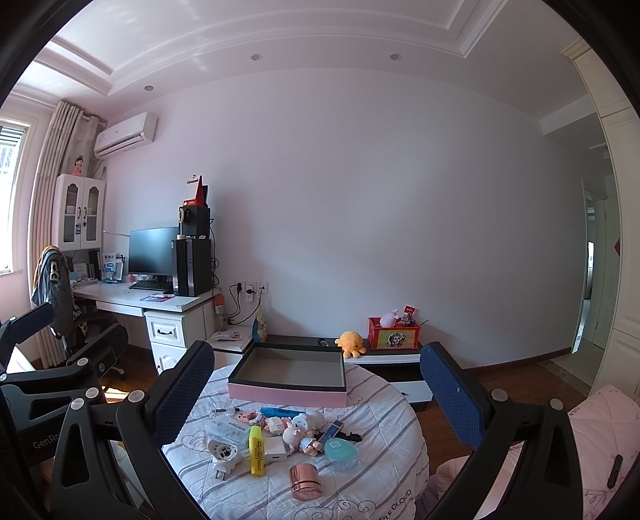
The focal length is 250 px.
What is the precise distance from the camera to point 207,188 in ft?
5.049

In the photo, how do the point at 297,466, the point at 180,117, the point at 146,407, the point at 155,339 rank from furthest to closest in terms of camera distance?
the point at 180,117 > the point at 155,339 > the point at 297,466 > the point at 146,407

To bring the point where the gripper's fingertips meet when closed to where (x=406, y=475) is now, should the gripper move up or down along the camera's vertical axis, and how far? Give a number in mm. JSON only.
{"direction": "down", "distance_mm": 302}

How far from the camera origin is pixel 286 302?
1725 mm

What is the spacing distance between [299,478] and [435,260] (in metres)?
1.695

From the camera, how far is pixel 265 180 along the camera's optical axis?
1654 mm

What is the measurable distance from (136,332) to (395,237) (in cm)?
243.4

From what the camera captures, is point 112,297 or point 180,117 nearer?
point 112,297

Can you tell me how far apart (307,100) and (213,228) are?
1.241 m

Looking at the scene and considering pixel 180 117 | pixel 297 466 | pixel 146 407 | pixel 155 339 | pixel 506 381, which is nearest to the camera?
pixel 146 407

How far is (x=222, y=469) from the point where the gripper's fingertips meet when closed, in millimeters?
349

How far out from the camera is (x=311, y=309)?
1.722 meters

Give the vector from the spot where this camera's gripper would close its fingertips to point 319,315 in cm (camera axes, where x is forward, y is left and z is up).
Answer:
(159.4, -2.8, -25.1)

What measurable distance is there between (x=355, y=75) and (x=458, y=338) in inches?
91.49

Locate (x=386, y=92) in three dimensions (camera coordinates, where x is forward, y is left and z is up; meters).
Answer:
(1.540, -0.575, 1.475)

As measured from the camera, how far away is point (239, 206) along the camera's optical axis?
1.677 m

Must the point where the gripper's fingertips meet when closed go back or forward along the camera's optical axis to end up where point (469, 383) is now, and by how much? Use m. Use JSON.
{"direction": "back", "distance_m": 0.054}

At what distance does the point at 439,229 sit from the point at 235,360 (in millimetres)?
1650

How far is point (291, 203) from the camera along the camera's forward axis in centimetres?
166.0

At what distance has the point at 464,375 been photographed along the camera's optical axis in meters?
0.081

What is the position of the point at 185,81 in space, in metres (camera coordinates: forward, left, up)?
(1.477, 1.173, 1.740)

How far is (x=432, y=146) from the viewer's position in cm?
157.2

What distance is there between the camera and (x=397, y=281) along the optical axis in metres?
1.677

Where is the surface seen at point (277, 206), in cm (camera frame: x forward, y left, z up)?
(166.6, 26.4, 47.4)

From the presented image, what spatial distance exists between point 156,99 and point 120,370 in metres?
2.548

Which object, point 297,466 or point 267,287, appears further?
point 267,287

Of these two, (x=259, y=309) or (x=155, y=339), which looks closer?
(x=155, y=339)
